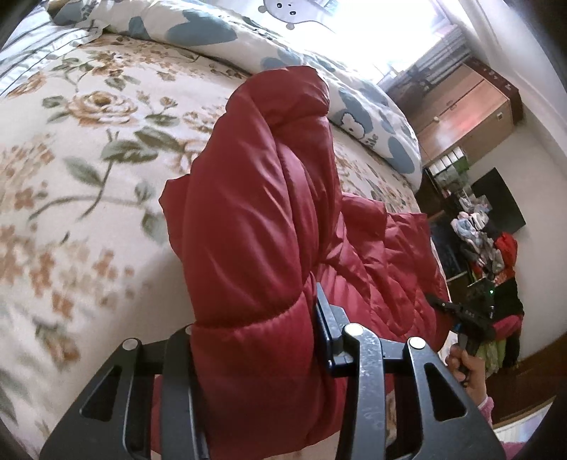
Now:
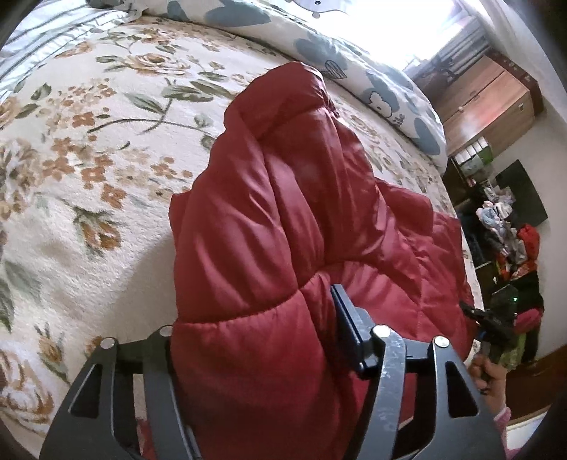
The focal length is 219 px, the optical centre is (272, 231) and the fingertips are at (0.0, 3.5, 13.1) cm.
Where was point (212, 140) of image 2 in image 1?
[153, 218]
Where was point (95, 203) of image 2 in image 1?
[48, 316]
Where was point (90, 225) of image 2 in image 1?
[51, 340]
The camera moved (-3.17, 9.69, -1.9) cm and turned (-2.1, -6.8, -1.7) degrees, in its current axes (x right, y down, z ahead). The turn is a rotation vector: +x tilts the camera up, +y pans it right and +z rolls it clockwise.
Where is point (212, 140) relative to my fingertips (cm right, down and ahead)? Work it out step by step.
In image 1: (153, 218)
Lens distortion: too large to triangulate
Depth ≈ 27.3 cm
Right of the camera ≈ -8.2 cm
Down from the camera ≈ -12.5 cm
Offset = (right, down, depth) - fingertips = (-8.2, -12.5, 27.3) - (0.0, 3.5, 13.1) = (-8.2, -16.0, 14.2) cm
Between the fingers? no
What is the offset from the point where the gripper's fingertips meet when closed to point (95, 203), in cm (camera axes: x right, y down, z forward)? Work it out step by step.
In image 1: (48, 316)
Lens distortion: too large to triangulate
Depth ≈ 15.7 cm
Right of the camera ≈ -17.0 cm
Down from the camera ≈ -2.7 cm
Offset = (right, down, depth) - fingertips = (-17.0, -2.7, 15.7) - (0.0, 3.5, 13.1) = (-17.0, -6.2, 2.6) cm
Between the fingers? no
